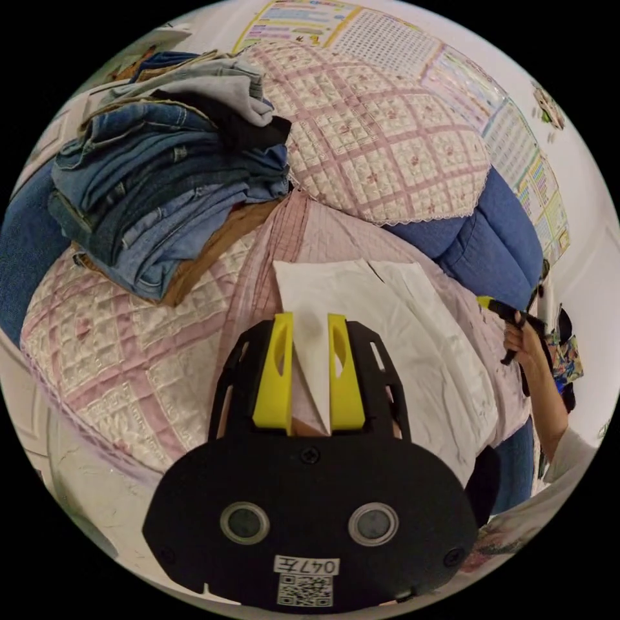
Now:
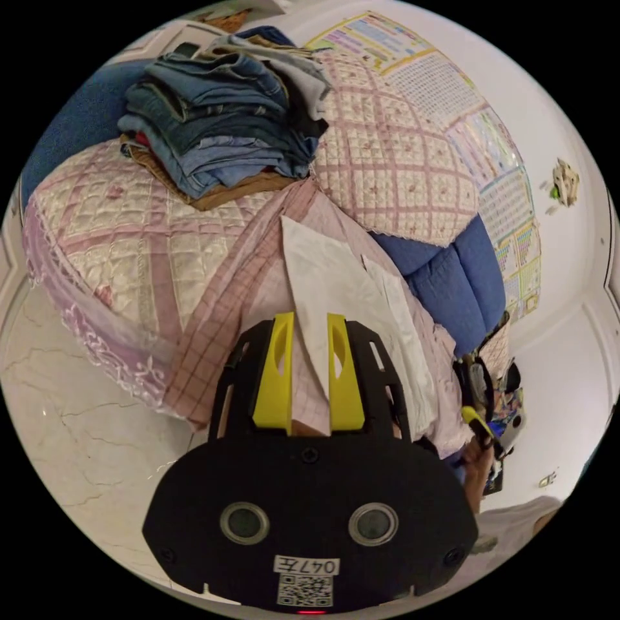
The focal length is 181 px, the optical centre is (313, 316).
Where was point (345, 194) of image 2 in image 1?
[341, 194]
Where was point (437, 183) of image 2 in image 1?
[440, 144]
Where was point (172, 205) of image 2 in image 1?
[139, 317]
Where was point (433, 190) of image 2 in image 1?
[438, 154]
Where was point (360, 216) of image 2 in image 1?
[367, 212]
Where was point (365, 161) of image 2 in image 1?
[350, 147]
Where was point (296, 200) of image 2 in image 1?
[284, 230]
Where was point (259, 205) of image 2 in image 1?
[240, 263]
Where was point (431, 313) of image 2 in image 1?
[473, 291]
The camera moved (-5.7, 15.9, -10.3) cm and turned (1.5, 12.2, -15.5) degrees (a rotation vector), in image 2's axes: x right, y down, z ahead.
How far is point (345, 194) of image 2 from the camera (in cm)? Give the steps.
Same point in image 1: (341, 194)
Lens distortion: too large to triangulate
Depth by eye ≈ 80.9 cm
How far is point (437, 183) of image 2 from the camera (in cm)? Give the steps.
Same point in image 1: (440, 144)
Lens distortion: too large to triangulate
Depth by eye ≈ 71.9 cm
